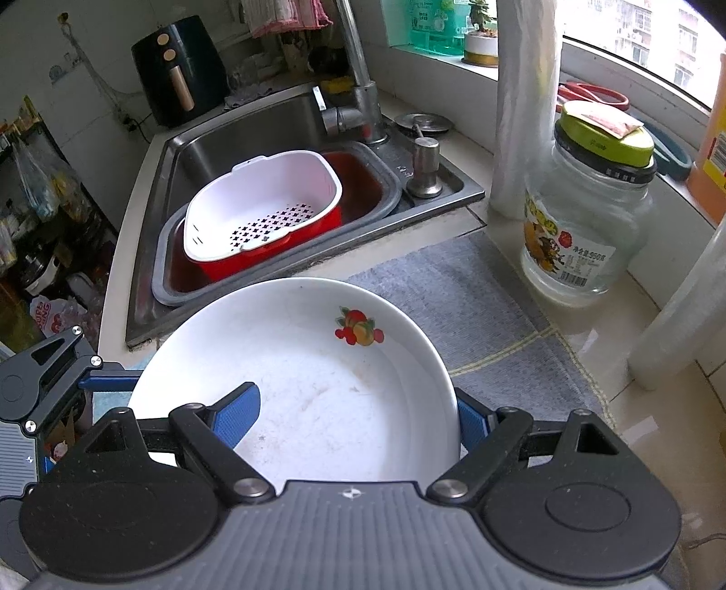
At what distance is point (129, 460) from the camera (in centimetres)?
5.7

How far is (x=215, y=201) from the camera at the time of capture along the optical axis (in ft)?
1.46

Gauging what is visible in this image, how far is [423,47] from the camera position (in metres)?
0.42

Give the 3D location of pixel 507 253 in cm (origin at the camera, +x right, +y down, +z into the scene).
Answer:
(14.5, -5.6, 28.2)

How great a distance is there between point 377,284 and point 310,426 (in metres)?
0.17

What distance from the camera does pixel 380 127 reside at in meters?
0.44

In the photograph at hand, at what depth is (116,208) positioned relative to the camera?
1472mm

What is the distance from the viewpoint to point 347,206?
384 mm

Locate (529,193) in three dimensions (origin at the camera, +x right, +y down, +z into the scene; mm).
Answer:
(134, -91, 214)

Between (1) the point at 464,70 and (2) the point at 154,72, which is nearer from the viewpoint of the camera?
(1) the point at 464,70

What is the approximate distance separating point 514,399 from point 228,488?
207mm

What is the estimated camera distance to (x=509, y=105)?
225 millimetres

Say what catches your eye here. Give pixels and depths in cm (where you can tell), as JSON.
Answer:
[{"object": "sill", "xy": [603, 81]}, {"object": "pale counter", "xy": [585, 327], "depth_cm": 22.7}, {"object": "grey mat", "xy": [477, 299], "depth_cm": 26.1}, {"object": "steel sink", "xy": [254, 132], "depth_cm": 70.3}]

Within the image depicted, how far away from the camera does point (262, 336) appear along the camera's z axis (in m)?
0.16

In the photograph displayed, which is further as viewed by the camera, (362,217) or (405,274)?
(362,217)

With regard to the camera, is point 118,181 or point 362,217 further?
point 118,181

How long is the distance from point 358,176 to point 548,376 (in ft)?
1.09

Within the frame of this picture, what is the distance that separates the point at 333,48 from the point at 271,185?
43.3 centimetres
